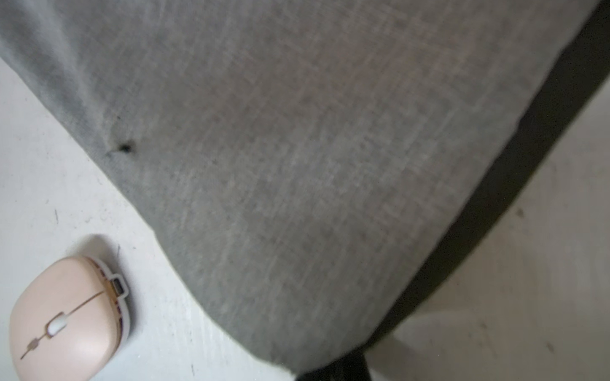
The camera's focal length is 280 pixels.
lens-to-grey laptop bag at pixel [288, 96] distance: 7.2cm.
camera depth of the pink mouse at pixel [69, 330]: 15.5cm.
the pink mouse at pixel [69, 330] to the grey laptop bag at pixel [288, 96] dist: 16.7cm.
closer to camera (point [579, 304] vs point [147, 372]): Point [579, 304].
